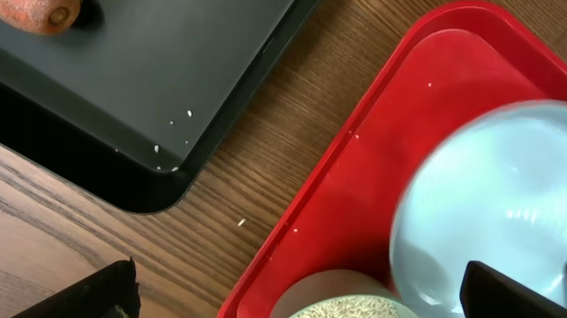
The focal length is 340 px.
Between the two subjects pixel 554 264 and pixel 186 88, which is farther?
pixel 554 264

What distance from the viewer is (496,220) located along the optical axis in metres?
0.236

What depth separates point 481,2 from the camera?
190mm

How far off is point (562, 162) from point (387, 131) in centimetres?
12.4

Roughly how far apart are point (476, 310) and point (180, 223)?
187mm

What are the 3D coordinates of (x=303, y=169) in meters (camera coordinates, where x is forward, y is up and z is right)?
(0.226, -0.007, 0.013)

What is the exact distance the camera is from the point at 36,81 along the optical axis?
0.198 m

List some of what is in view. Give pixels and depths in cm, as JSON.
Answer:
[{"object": "black tray", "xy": [175, 64], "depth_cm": 20.1}]

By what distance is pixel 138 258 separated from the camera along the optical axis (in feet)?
0.767

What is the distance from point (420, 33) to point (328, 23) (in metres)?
0.055

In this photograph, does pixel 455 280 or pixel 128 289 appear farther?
pixel 455 280

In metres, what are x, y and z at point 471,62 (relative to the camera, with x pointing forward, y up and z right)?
(0.212, 0.063, 0.121)

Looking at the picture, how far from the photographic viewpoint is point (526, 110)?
200 mm

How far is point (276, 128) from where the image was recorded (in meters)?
0.217

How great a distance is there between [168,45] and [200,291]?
0.545 feet

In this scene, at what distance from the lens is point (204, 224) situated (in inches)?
9.09

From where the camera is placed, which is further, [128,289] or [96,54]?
[96,54]

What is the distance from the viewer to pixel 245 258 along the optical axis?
240 millimetres
